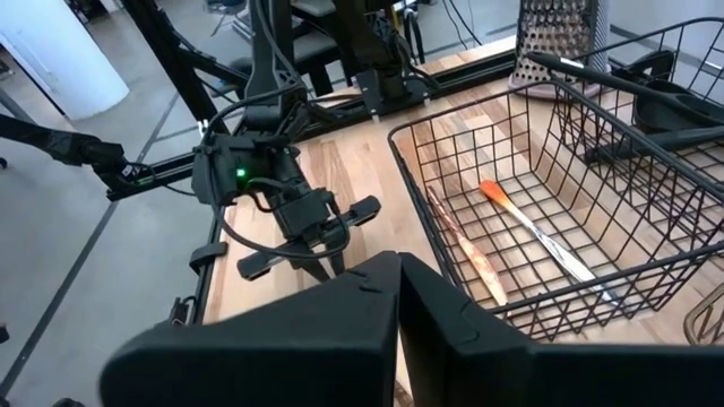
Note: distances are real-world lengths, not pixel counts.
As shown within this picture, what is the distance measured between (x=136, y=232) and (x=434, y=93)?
7.063 ft

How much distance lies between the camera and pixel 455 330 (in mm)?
62

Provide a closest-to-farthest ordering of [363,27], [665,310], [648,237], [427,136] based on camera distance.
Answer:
1. [665,310]
2. [648,237]
3. [363,27]
4. [427,136]

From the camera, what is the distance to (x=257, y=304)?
47.9cm

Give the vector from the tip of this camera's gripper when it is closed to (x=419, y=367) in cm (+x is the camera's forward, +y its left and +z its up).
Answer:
(-3.1, -0.1, -1.6)

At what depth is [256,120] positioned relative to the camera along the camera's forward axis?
0.440 m

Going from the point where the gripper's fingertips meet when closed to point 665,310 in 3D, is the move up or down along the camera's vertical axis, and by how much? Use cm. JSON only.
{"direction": "down", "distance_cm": 8.1}

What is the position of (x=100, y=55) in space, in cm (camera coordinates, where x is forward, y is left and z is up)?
(374.3, 270.5, 154.6)

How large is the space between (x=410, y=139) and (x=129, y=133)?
11.305 feet

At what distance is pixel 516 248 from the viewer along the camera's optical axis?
1.447 ft

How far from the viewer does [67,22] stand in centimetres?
341.6

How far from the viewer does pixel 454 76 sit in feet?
2.532

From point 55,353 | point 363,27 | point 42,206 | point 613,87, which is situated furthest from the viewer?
point 42,206

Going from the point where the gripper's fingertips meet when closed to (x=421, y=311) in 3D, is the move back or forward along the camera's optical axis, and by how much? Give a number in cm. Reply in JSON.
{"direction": "back", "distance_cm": 3.4}

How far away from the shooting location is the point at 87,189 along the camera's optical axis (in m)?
2.790

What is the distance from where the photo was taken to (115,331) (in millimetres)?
1672

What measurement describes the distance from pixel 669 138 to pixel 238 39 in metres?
1.184

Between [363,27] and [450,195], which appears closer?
[450,195]

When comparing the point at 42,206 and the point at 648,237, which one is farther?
the point at 42,206

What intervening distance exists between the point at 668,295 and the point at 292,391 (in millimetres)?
443

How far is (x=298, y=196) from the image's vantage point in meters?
0.435

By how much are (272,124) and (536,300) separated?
1.097 ft

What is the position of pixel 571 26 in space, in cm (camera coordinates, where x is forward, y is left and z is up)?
(54.6, -31.3, 27.0)

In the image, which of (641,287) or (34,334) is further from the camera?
(34,334)

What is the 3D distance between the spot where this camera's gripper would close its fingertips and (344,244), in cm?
33.4

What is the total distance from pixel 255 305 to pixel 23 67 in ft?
14.659

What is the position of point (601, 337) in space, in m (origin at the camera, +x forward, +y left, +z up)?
(0.344, -0.225, -0.124)
